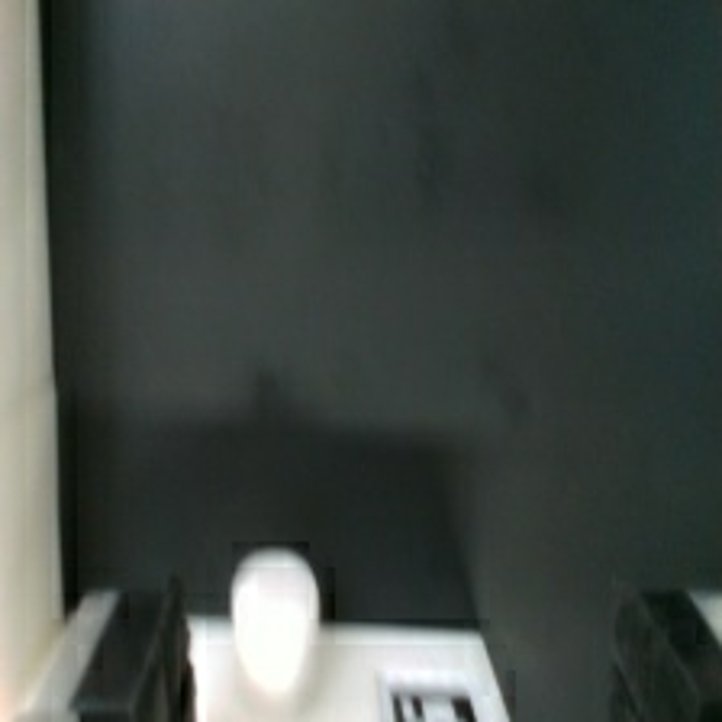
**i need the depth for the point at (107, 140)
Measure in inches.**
approx. 4.8 in

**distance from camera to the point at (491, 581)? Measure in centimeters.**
approx. 14.2 cm

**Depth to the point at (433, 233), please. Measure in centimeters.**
approx. 12.9 cm

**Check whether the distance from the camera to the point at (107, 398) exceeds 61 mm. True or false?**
true

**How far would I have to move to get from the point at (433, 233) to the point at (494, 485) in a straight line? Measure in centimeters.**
approx. 4.2 cm

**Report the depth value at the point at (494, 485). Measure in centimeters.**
approx. 13.9 cm

